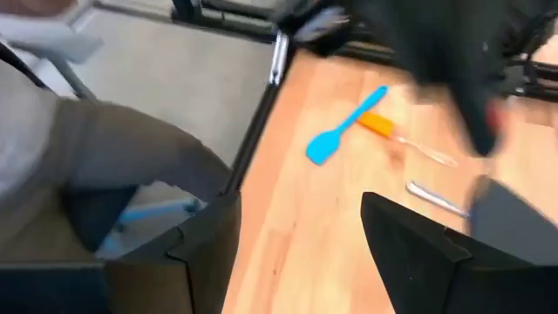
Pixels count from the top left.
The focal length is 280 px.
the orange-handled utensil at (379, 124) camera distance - 48.5 centimeters
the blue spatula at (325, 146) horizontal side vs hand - right
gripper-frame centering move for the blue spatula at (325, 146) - right by 6.8 centimeters; down by 9.5 centimeters
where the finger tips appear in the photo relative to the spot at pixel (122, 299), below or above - above
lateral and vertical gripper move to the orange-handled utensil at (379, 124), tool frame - right by 16.3 centimeters; down by 6.5 centimeters
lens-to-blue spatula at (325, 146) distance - 46.9 centimeters
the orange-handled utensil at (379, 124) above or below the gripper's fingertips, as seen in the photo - above
